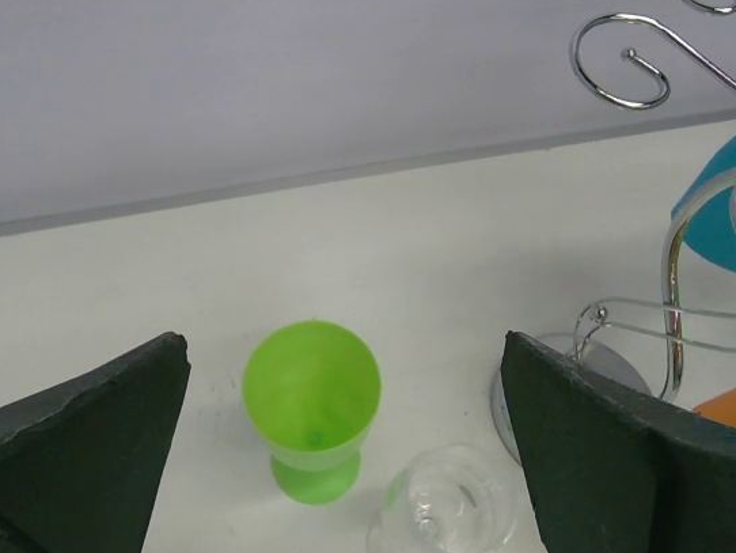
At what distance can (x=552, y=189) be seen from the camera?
2.148ft

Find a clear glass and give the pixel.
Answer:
[447,519]

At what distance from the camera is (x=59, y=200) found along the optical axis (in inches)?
22.79

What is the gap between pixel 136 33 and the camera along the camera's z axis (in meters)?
0.459

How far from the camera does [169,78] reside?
0.501 m

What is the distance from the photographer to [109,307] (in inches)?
20.37

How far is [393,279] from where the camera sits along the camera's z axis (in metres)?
0.562

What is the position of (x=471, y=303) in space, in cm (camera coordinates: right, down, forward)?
(10.6, 2.8, 55.2)

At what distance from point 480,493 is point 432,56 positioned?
45.7 cm

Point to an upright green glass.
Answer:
(311, 400)

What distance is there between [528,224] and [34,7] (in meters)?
0.523

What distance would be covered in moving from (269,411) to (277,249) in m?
0.249

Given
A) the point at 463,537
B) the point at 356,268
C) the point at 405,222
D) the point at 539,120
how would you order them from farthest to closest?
the point at 539,120 > the point at 405,222 > the point at 356,268 > the point at 463,537

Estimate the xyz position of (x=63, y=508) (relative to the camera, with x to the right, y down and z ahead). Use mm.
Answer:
(-49, 38, 83)

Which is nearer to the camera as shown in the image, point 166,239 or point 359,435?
point 359,435

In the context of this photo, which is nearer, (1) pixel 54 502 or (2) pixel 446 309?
(1) pixel 54 502

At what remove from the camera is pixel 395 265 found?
22.56 inches

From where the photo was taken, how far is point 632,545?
82mm

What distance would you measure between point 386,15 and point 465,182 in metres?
0.217
